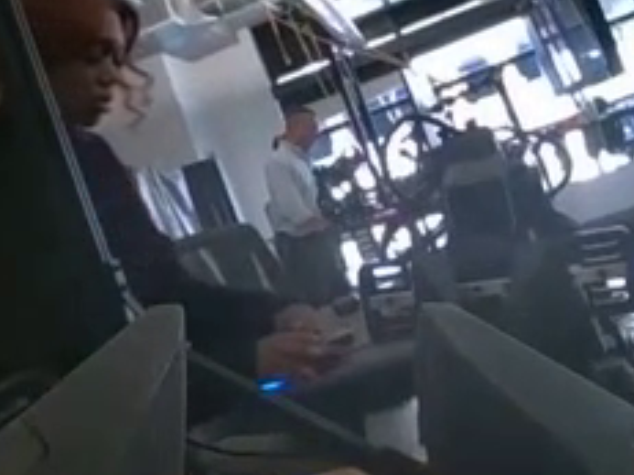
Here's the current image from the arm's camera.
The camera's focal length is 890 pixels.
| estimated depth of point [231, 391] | 80.6 centimeters. |
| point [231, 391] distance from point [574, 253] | 34.1 centimeters. |
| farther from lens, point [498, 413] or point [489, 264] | Point [489, 264]. |
